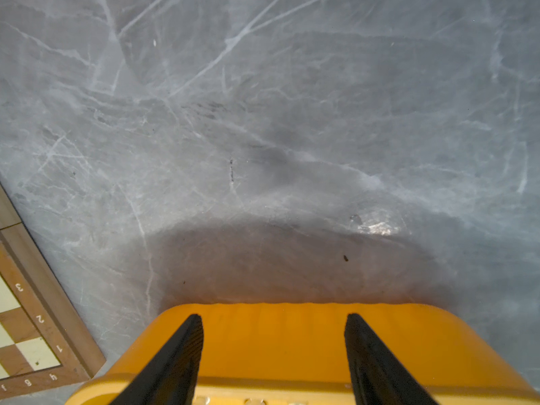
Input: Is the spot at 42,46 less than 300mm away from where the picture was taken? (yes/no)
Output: Yes
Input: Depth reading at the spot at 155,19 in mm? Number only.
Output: 119
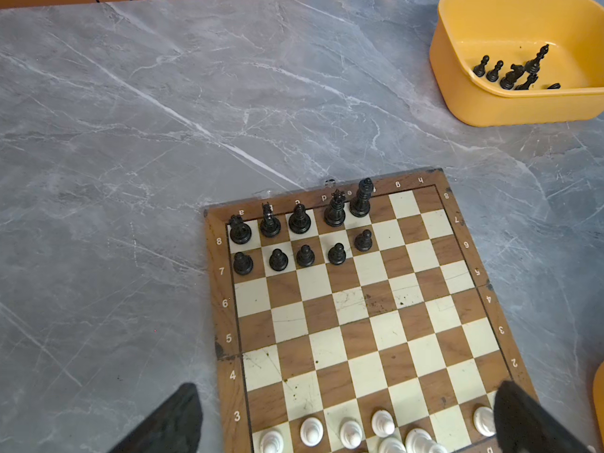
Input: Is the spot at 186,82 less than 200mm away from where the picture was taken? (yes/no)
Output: No
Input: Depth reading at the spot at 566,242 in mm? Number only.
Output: 300
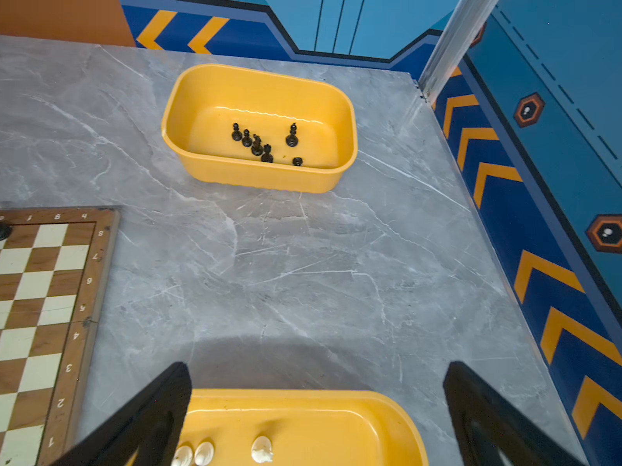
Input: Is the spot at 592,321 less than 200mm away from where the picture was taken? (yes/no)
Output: No
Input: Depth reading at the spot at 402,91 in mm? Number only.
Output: 526
